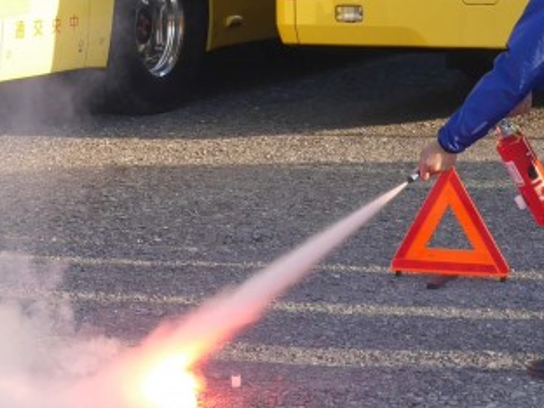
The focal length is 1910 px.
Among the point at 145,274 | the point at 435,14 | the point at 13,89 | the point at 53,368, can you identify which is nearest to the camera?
the point at 53,368

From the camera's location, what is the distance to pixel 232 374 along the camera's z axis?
18.7ft

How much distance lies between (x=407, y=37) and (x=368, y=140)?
0.60m

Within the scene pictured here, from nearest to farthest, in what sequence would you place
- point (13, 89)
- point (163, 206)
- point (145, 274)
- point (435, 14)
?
1. point (145, 274)
2. point (163, 206)
3. point (435, 14)
4. point (13, 89)

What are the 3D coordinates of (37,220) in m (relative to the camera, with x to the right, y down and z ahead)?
(-0.99, 0.07, 8.06)

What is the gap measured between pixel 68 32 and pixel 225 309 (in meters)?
4.22

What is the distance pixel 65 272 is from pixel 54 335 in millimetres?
959

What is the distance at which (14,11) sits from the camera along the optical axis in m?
9.81

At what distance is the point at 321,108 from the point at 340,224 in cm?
454

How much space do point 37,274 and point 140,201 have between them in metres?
1.54

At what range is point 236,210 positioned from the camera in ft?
27.1

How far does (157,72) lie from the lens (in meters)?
11.3

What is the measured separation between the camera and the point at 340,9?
34.1 feet

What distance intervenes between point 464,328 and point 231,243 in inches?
63.4

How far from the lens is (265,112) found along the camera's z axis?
37.4ft

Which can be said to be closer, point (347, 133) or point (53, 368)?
point (53, 368)

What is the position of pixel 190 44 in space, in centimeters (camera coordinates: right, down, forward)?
(-49, -97, 1153)

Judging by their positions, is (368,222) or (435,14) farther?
(435,14)

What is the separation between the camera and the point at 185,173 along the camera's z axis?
926 cm

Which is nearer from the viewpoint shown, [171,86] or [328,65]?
[171,86]

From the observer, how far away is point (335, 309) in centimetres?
647

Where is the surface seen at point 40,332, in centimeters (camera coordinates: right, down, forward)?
(-74, 41, 614)

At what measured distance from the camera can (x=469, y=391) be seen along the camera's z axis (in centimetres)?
547
